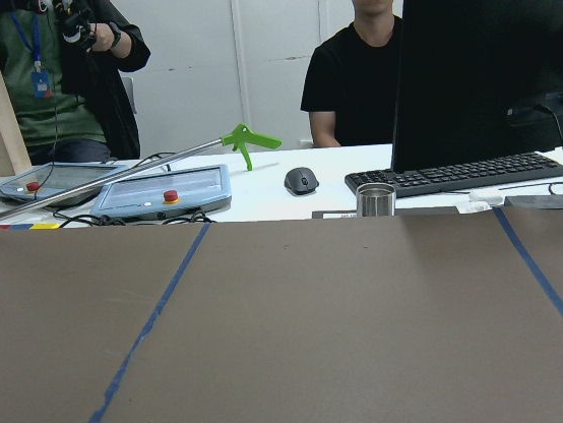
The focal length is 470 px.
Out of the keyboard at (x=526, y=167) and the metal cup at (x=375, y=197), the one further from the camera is the keyboard.
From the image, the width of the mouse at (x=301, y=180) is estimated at 6.5 cm.
